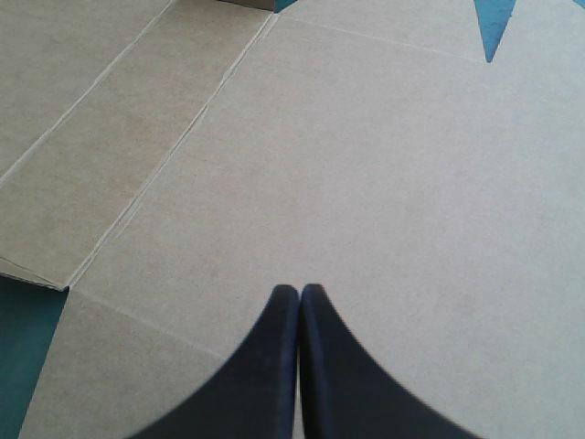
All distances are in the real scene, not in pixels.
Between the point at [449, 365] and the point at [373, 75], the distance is 217mm.
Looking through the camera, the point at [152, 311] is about 254mm away.
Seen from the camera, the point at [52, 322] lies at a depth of 252mm.
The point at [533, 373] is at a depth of 232mm.
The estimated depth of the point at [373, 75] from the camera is 353mm.
